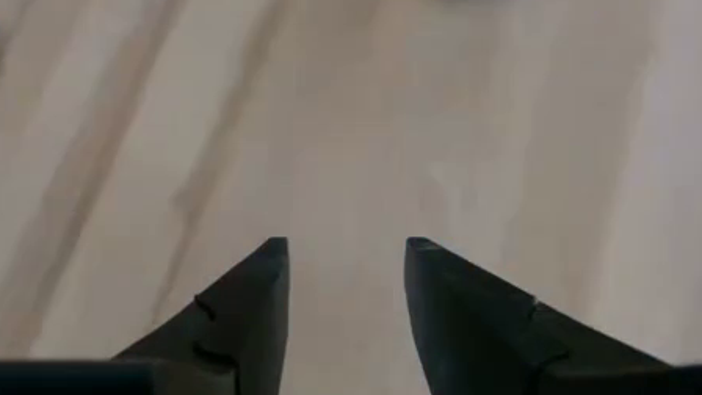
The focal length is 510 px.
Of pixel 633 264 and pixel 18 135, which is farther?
pixel 633 264

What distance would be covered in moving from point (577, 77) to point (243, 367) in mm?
262

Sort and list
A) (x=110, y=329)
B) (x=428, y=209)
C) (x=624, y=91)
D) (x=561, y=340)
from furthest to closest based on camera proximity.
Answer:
(x=624, y=91) > (x=428, y=209) > (x=110, y=329) > (x=561, y=340)

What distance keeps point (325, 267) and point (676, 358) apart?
172mm

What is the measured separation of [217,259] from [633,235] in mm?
203

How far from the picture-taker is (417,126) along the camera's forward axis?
0.836 ft

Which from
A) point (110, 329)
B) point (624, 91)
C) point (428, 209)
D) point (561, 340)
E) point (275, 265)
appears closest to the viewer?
point (561, 340)

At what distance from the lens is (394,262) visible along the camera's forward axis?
24.4 cm

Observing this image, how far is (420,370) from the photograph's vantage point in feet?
0.785

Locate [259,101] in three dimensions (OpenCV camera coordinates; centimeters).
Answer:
(-4.5, -4.7, 24.3)

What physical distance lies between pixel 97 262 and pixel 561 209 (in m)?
0.223

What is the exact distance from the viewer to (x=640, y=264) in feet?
0.867

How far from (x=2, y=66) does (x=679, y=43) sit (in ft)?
1.145

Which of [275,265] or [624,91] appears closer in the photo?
[275,265]

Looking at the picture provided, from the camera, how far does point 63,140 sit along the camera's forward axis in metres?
0.225

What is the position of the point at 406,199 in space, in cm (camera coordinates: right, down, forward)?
(2.6, 0.1, 24.9)

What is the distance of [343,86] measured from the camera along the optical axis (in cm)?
25.1

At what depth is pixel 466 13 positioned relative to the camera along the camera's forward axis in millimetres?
268

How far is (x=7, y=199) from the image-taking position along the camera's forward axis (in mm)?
217

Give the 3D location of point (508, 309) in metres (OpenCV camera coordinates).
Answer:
(0.022, 0.016, 0.075)

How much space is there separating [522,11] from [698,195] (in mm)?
128

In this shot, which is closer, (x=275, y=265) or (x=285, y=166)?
(x=275, y=265)

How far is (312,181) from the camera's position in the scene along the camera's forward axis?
0.795 ft
